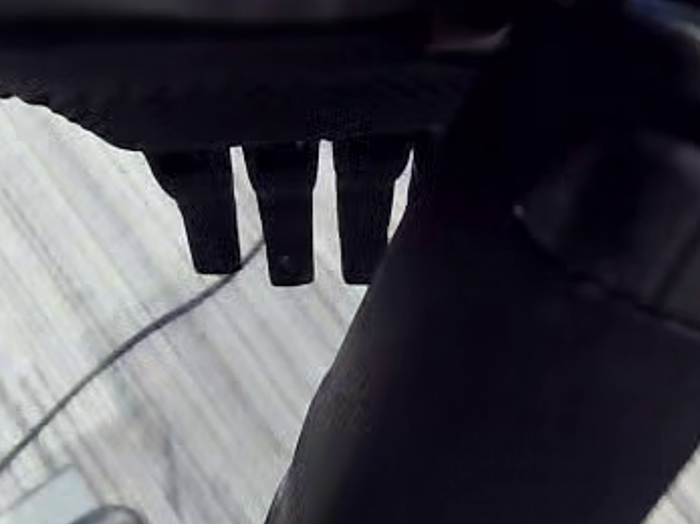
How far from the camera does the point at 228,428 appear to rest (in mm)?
632

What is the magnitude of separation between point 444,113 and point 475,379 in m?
0.03

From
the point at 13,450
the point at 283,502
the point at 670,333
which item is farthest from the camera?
the point at 13,450

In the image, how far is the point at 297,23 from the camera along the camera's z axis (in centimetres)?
5.6

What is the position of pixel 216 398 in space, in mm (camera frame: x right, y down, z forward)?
(-140, 144, 636)

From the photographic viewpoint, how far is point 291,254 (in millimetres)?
165

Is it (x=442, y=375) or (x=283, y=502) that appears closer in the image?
(x=442, y=375)

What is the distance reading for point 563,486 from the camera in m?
0.07

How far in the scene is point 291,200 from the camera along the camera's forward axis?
0.14 meters

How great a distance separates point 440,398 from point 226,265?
11.4 centimetres

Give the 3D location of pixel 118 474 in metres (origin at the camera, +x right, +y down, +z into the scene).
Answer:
(-0.228, 0.209, 0.589)

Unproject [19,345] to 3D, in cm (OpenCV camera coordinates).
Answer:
(-32.7, 8.4, 59.9)

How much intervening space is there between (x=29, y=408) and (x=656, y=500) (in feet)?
2.07

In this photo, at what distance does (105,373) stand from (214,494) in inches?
6.49

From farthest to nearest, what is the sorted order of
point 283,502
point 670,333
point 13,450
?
point 13,450 → point 283,502 → point 670,333

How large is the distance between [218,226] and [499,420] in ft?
0.34

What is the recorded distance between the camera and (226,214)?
149 mm

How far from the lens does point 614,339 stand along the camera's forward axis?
5.6 centimetres

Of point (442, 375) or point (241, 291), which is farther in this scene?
point (241, 291)

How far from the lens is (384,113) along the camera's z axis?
0.235 feet

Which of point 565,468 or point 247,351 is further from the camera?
point 247,351

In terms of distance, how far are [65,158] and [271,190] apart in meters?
0.61

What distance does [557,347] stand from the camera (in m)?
0.06
